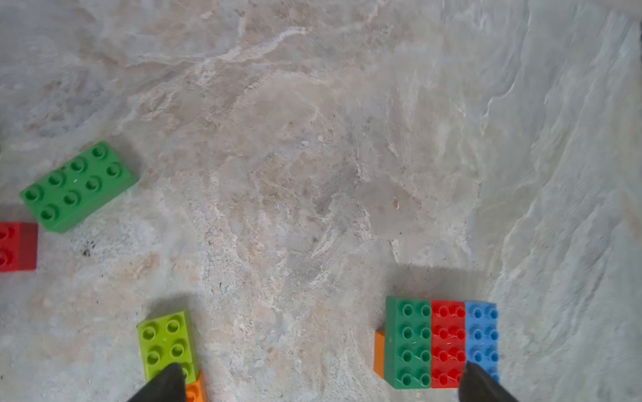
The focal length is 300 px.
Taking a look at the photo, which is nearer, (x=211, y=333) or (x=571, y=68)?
(x=211, y=333)

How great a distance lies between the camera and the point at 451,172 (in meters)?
0.32

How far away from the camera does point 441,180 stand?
31.5 cm

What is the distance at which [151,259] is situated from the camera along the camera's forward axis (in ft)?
0.79

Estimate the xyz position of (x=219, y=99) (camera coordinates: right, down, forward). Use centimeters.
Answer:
(-9.4, -8.6, 27.4)

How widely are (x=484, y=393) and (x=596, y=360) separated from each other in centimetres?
38.0

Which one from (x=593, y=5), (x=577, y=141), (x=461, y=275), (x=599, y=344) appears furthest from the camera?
(x=593, y=5)

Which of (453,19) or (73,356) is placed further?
(453,19)

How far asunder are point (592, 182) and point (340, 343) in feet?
1.18

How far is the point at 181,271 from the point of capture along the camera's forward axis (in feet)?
0.80

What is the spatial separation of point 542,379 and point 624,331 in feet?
0.43

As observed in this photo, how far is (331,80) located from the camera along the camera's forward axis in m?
0.30

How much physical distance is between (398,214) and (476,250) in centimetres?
9.3

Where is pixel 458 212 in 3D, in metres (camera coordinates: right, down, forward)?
(0.145, 0.012, 0.314)

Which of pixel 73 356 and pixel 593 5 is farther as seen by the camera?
pixel 593 5

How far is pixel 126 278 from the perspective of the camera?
0.765 ft

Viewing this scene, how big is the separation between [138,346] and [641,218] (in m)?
0.57

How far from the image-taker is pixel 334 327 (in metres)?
0.26

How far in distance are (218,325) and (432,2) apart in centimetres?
39.2

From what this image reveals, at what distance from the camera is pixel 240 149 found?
271 millimetres

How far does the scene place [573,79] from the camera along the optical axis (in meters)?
0.39

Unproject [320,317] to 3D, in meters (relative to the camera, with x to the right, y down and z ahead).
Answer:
(-0.001, 0.095, 0.262)

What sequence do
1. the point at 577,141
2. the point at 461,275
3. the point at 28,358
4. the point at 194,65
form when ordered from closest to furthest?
the point at 28,358
the point at 194,65
the point at 461,275
the point at 577,141
